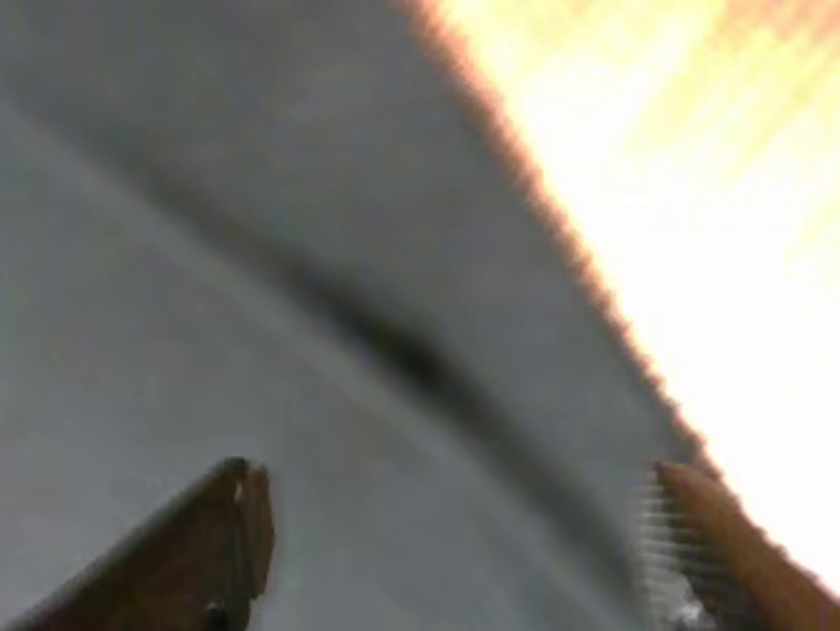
In this image, how far are the gripper's fingertips from the black garment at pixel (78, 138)?
[a] 15.6 cm
[b] 33.8 cm
[c] 73.1 cm
-> [a] 15.6 cm
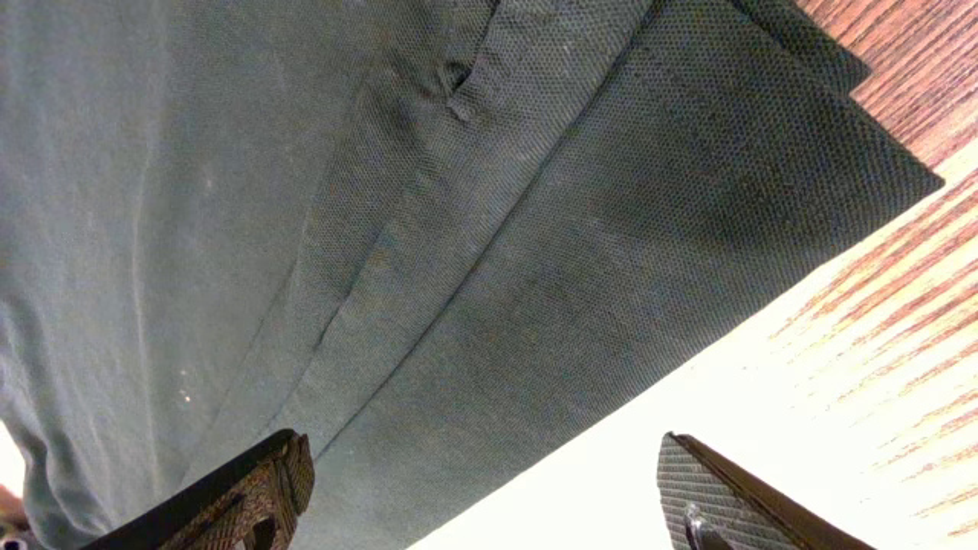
In this image, how far are the gripper's fingertips from the black garment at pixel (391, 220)?
[a] 8.5 cm
[b] 15.1 cm
-> [a] 8.5 cm
